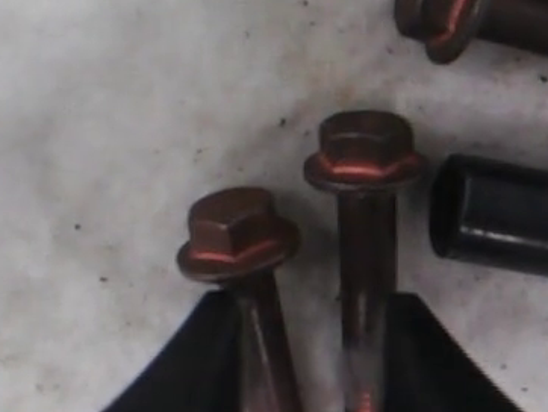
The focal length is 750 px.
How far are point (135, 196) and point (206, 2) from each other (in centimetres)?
3.5

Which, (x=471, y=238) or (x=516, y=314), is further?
(x=516, y=314)

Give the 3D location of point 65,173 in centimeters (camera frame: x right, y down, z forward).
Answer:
(-3.5, -0.6, 12.8)

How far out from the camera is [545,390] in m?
0.145

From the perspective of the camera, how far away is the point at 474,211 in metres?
0.117

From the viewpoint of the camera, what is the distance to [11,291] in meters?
0.134

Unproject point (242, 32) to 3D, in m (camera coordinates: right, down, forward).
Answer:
(-0.005, -0.029, 0.122)

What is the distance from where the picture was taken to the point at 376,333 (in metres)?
0.128

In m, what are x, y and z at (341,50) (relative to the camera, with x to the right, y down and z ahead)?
(0.011, -0.026, 0.123)

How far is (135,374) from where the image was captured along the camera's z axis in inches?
5.51

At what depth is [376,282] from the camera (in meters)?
0.125

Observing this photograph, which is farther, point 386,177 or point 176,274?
point 176,274

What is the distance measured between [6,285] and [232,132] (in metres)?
0.047

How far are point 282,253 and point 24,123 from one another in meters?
0.048

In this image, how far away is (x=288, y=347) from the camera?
13.3 centimetres

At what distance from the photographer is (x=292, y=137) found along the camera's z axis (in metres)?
0.127

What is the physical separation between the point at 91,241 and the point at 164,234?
0.041 ft

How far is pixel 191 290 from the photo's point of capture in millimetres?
135

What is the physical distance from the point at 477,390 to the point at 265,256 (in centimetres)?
4.2

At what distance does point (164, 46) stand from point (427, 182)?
0.051 meters

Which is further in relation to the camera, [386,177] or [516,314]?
[516,314]
